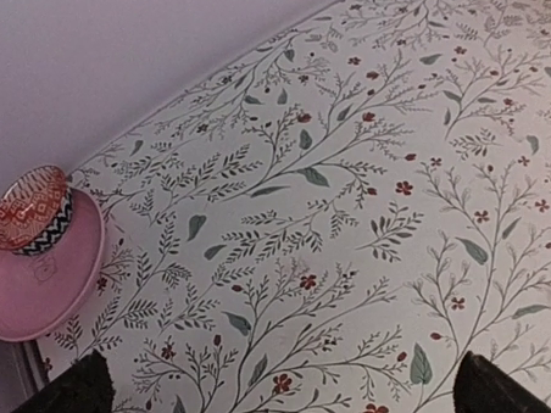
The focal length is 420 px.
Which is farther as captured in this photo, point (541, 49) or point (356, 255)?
point (541, 49)

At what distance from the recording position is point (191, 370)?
1.083ft

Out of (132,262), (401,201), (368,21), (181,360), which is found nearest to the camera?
(181,360)

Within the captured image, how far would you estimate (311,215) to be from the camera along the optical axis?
39.2 cm

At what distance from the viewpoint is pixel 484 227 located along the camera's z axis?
0.34 meters

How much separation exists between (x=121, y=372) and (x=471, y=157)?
0.39m

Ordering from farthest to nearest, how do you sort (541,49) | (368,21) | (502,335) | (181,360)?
(368,21) > (541,49) > (181,360) > (502,335)

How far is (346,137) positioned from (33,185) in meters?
0.36

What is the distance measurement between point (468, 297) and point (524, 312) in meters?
0.05

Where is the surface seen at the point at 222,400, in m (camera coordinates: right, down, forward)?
(-0.043, 0.157, 0.311)

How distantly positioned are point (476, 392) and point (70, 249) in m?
0.44

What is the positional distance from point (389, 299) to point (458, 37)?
37.8 cm

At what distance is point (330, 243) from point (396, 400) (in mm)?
149

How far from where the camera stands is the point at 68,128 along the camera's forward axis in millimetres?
504

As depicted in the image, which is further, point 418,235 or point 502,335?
point 418,235

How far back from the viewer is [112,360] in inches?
13.83

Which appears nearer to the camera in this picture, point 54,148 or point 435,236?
point 435,236

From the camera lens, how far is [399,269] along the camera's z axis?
0.34m

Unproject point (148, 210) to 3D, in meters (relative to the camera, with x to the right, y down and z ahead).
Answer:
(-0.141, 0.005, 0.446)

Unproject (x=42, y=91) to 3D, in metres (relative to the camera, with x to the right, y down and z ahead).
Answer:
(-0.293, -0.138, 0.451)

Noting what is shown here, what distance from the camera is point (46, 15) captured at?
396 mm

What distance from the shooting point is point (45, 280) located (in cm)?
41.4

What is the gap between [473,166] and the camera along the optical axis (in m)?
0.38
